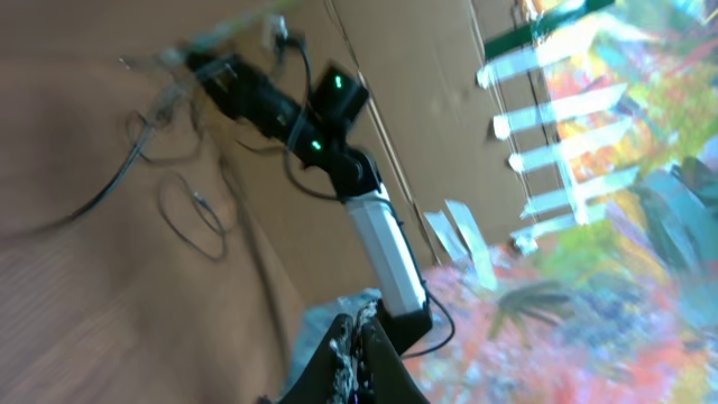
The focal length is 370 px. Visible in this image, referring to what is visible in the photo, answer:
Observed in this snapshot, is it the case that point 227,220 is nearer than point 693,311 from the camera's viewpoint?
Yes

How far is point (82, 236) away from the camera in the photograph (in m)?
0.528

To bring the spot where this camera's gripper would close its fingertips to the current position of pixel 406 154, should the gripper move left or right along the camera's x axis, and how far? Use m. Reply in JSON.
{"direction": "right", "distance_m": 0.127}

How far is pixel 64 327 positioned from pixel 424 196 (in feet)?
2.682

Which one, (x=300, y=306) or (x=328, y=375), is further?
(x=300, y=306)

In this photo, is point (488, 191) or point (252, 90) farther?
point (488, 191)

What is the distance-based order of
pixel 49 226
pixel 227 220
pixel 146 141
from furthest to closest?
pixel 227 220
pixel 146 141
pixel 49 226

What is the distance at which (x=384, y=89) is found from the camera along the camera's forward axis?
934mm

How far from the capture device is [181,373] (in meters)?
0.602

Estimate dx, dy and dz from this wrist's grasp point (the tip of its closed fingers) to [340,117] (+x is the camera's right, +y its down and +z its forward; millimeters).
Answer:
(-24, -142, 367)

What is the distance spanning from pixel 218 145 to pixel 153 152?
26.4cm

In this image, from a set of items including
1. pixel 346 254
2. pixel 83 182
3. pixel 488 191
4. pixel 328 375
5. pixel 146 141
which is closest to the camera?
pixel 328 375

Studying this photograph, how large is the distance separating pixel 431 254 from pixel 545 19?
67.4cm

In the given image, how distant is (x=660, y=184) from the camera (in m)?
0.999

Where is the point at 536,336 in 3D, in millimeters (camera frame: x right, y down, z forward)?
(581, 439, 1192)

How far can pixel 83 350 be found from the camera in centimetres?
47.0

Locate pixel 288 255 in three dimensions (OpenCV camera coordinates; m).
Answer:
(-0.216, 0.160, 1.107)

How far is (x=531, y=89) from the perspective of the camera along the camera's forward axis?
3.026 ft

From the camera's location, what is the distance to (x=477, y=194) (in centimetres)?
102.4

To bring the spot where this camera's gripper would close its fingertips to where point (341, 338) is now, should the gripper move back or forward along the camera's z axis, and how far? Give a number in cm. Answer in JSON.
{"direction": "back", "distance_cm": 1.8}

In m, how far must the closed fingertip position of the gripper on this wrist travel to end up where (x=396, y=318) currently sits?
0.423

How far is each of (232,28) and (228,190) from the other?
16.01 inches

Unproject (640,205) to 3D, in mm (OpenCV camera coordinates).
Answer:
(793, 9, 1023)

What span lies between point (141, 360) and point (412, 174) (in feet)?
2.410

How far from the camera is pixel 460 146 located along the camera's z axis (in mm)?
978

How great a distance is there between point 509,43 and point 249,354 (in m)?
0.948

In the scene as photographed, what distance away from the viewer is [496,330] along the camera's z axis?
46.76 inches
